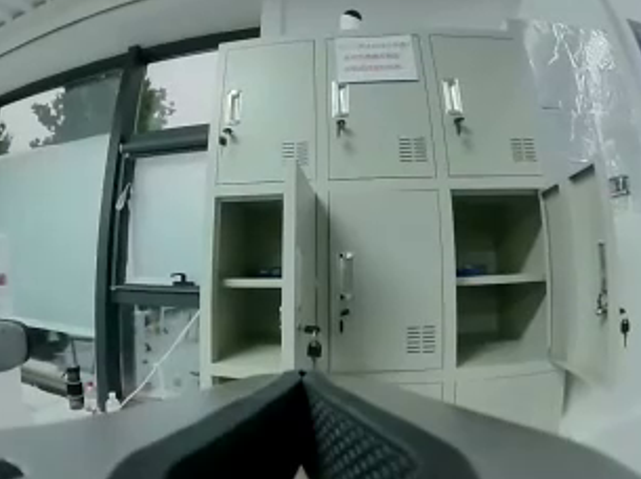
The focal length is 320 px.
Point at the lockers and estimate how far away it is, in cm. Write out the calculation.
Position in the image: (381, 246)
Edge pixels: (333, 279), (440, 277)
Span in the image = √((440 − 333)² + (279 − 277)²) = 107 px
Physical span ≈ 24.8 cm
Depth = focal length × physical span / span in the image = 320 × 24.8 / 107 = 74.2 cm
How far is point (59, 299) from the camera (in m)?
1.681
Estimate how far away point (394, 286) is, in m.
0.702
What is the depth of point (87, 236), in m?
1.700
